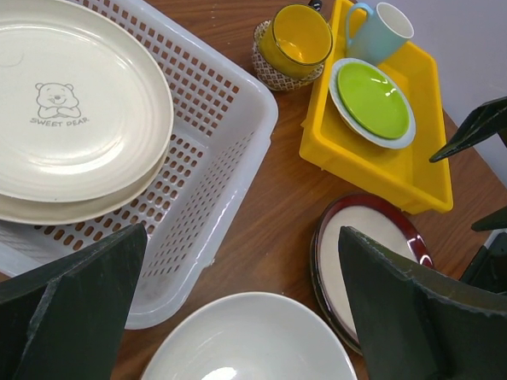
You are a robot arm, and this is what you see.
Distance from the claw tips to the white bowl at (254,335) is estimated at 18.3 centimeters.
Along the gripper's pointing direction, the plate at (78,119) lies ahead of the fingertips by 15.7 centimeters.
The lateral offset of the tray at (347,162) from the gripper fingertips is 12.6 centimeters right.
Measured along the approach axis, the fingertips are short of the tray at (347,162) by 22.4 centimeters.
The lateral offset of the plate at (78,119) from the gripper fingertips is 15.4 centimeters left.
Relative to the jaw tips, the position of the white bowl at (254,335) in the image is lower.
